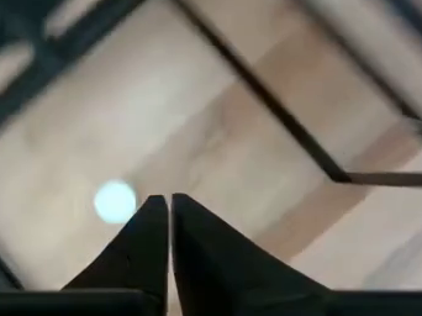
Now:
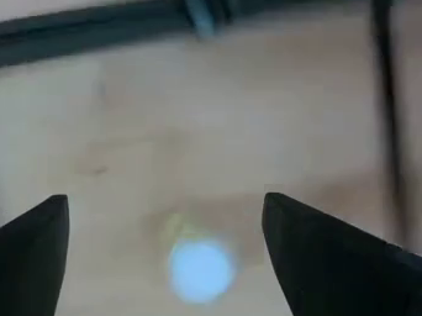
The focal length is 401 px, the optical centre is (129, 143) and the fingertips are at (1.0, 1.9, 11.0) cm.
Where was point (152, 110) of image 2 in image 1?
[66, 134]
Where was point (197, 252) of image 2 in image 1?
[107, 191]
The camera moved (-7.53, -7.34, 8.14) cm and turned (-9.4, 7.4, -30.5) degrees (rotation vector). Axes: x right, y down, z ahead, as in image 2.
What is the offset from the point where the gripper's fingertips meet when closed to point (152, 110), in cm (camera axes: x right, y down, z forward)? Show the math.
Same point in image 1: (66, 134)
Lens distortion: small
Corrected for the turn = (66, 134) rotated by (9.4, -7.4, 30.5) degrees = (44, 23)
Shift in x = 44 − 152 = -108 px
Pixels from centre = 44 − 129 = -85 px
Depth = (focal length × move right − pixels from centre × move ahead) ÷ shift = (401 × (-7.53) − (-85) × 8.14) ÷ (-108) = (-3019.53 − (-691.9)) ÷ (-108) = -2327.63 ÷ (-108) = 21.6 cm
Right of the camera = (x − centre x) × depth ÷ focal length = (152 − 129) × 21.6 ÷ 401 = 1.2 cm
Down from the camera = (y − centre y) × depth ÷ focal length = (110 − 143) × 21.6 ÷ 401 = -1.8 cm
From the fingertips = (right, down, depth) − fingertips = (1.2, -1.8, 21.6) − (1.0, 1.9, 11.0) = (0.2, -3.7, 10.6) cm
Between the fingers? no
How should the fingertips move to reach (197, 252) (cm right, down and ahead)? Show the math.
Same point in image 1: (107, 191)
Lens distortion: small
Corrected for the turn = (107, 191) rotated by (9.4, -7.4, 30.5) degrees = (52, 96)
Shift in y = 96 − 252 = -156 px
Pixels from centre = 96 − 143 = -47 px
Depth = (focal length × move down − pixels from centre × move ahead) ÷ shift = (401 × (-7.34) − (-47) × 8.14) ÷ (-156) = (-2943.34 − (-382.58)) ÷ (-156) = -2560.76 ÷ (-156) = 16.4 cm
Right of the camera = (x − centre x) × depth ÷ focal length = (197 − 129) × 16.4 ÷ 401 = 2.8 cm
Down from the camera = (y − centre y) × depth ÷ focal length = (252 − 143) × 16.4 ÷ 401 = 4.5 cm
From the fingertips = (right, down, depth) − fingertips = (2.8, 4.5, 16.4) − (1.0, 1.9, 11.0) = (1.8, 2.6, 5.4) cm
Between the fingers? no
